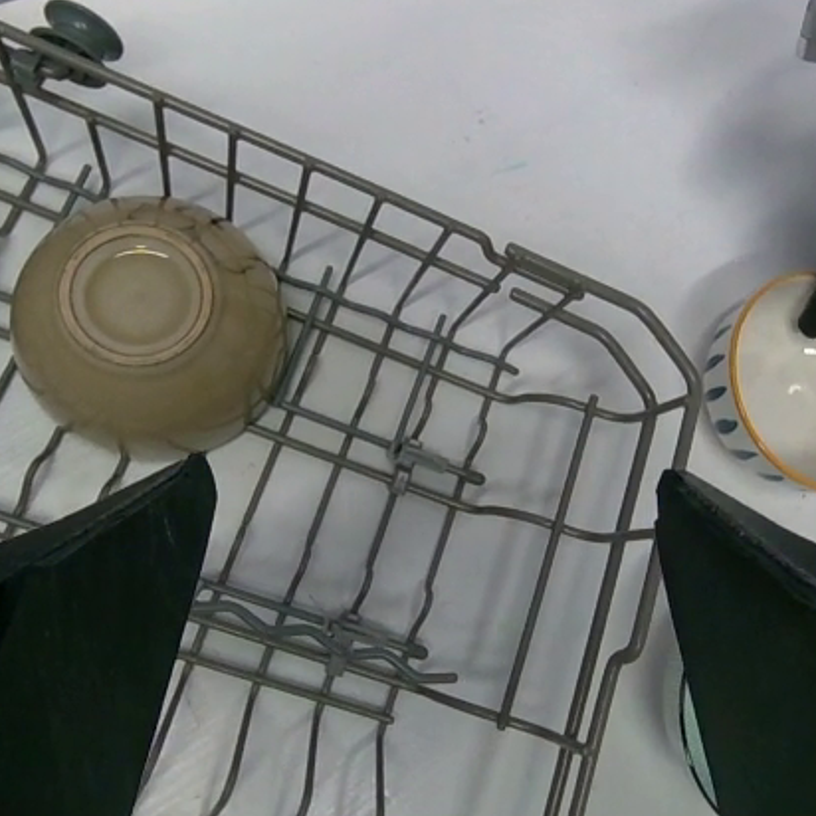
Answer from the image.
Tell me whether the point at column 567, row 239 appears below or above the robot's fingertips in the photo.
Above.

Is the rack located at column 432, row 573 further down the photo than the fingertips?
Yes.

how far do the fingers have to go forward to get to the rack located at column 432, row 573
8.2 cm.

